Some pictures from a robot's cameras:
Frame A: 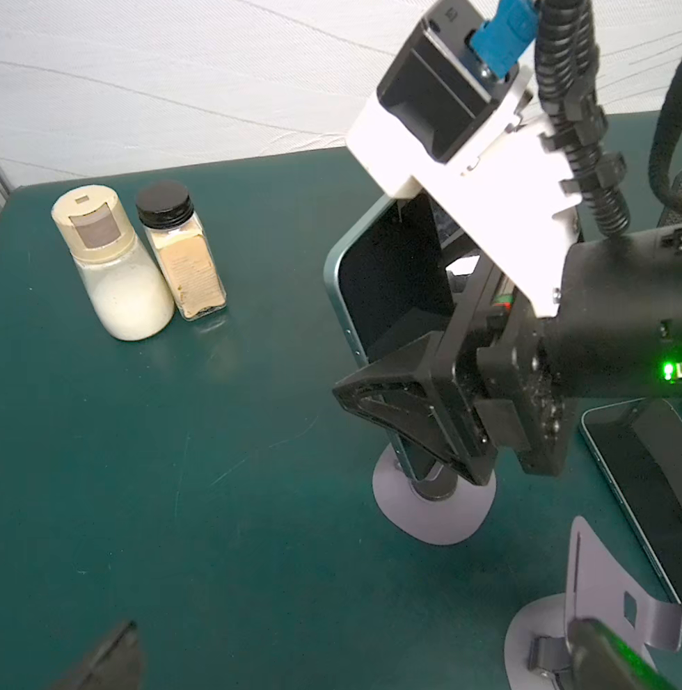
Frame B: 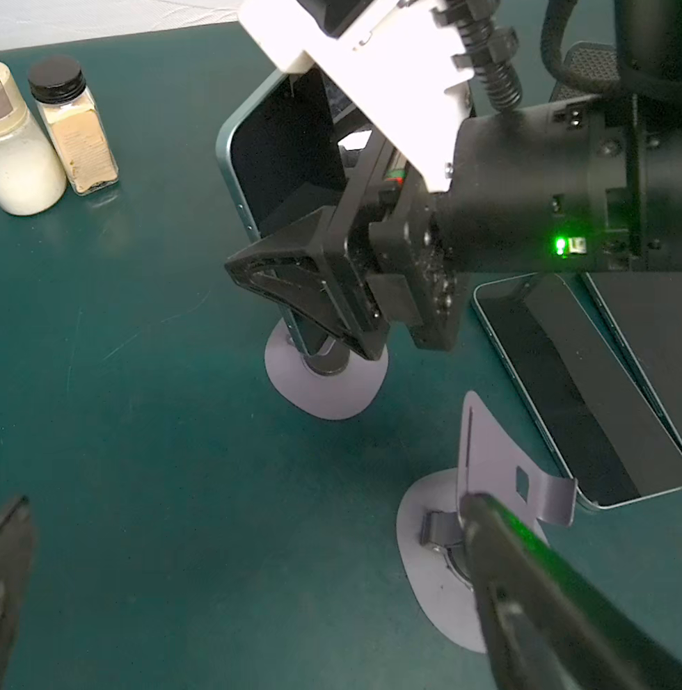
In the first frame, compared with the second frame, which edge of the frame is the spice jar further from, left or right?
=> left
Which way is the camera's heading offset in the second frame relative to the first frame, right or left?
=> right
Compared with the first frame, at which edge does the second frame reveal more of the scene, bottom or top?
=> bottom
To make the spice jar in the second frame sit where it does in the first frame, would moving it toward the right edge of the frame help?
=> yes
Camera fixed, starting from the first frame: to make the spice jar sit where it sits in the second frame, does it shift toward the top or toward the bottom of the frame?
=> toward the top
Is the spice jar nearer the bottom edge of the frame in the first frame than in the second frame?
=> yes
